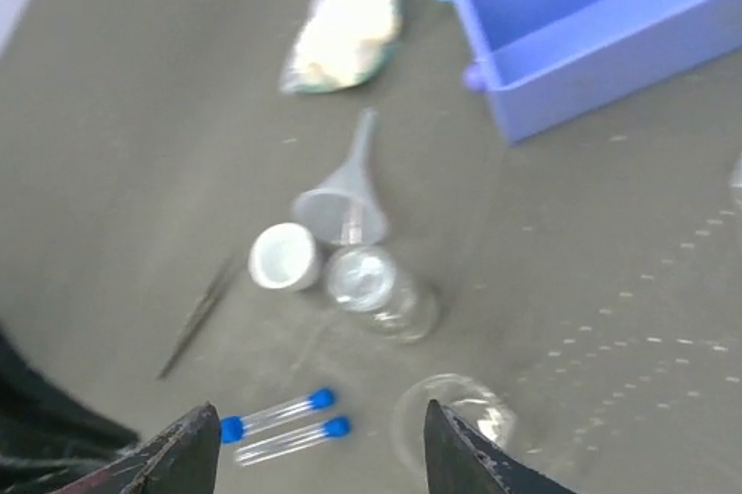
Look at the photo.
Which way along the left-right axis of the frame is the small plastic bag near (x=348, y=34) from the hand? Right.
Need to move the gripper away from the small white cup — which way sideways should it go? Right.
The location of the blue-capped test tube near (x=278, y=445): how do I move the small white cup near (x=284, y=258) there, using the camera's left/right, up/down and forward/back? 0.5 centimetres to the left; 13.2 centimetres down; 0.9 centimetres forward.
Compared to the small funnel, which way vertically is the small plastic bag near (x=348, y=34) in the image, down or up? Up.
